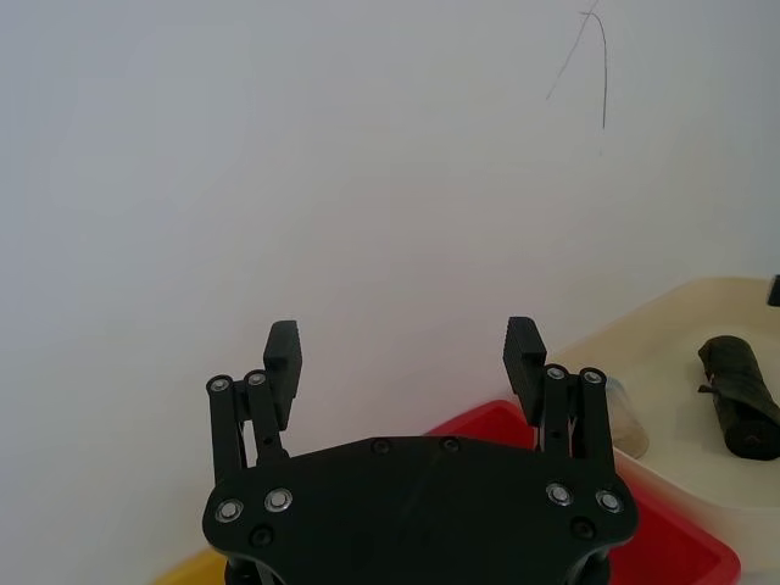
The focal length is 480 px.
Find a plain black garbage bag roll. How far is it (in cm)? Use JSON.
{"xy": [737, 396], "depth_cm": 47.7}
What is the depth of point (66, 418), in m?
0.31
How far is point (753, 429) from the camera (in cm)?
45.2
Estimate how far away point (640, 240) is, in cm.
58.8
